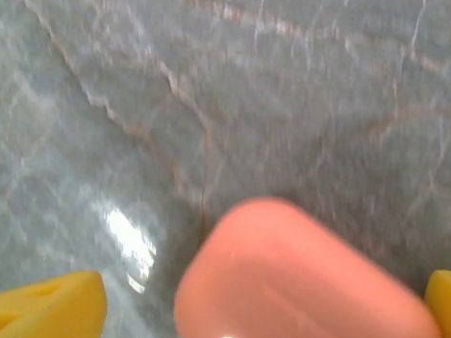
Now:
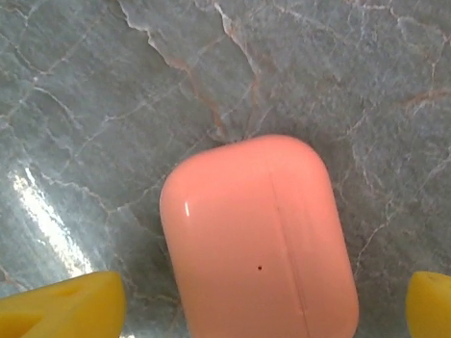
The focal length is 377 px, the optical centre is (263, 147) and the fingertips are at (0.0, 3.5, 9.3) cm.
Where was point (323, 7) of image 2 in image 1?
[264, 46]
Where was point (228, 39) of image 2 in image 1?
[176, 99]
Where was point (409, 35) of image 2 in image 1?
[361, 55]
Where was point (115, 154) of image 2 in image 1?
[93, 222]
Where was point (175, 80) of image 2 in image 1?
[134, 145]
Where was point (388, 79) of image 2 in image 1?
[344, 108]
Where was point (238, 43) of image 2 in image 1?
[186, 101]
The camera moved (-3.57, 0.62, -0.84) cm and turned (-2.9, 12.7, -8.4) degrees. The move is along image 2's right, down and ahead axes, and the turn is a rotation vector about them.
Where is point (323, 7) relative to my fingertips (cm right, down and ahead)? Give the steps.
Match in image 1: (264, 46)
Lens distortion: small
With the camera's turn undone = (264, 46) rotated by (2.9, -12.7, 8.4) degrees = (196, 18)
Shift in x = 196 - 323 = -127 px
Pixels from centre = 196 - 263 = -67 px
Depth = (focal length * move right - pixels from centre * move ahead) / shift = (377 * (-3.57) - (-67) * (-0.84)) / (-127) = (-1345.89 - 56.28) / (-127) = -1402.17 / (-127) = 11.0 cm
Right of the camera = (x - centre x) * depth / focal length = (323 - 263) * 11.0 / 377 = 1.8 cm
Down from the camera = (y - centre y) * depth / focal length = (7 - 147) * 11.0 / 377 = -4.1 cm
Offset = (right, down, depth) - fingertips = (1.8, -4.1, 11.0) - (0.0, 3.5, 9.3) = (1.8, -7.6, 1.7) cm
Between the fingers? no
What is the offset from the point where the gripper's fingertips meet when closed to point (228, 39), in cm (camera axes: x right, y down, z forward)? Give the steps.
Match in image 1: (176, 99)
Lens distortion: small
With the camera's turn undone = (176, 99) rotated by (2.9, -12.7, 8.4) degrees = (91, 55)
Shift in x = 91 - 228 = -137 px
Pixels from centre = 91 - 263 = -172 px
Depth = (focal length * move right - pixels from centre * move ahead) / shift = (377 * (-3.57) - (-172) * (-0.84)) / (-137) = (-1345.89 - 144.48) / (-137) = -1490.37 / (-137) = 10.9 cm
Right of the camera = (x - centre x) * depth / focal length = (228 - 263) * 10.9 / 377 = -1.0 cm
Down from the camera = (y - centre y) * depth / focal length = (39 - 147) * 10.9 / 377 = -3.1 cm
Offset = (right, down, depth) - fingertips = (-1.0, -3.1, 10.9) - (0.0, 3.5, 9.3) = (-1.0, -6.6, 1.6) cm
Between the fingers? no
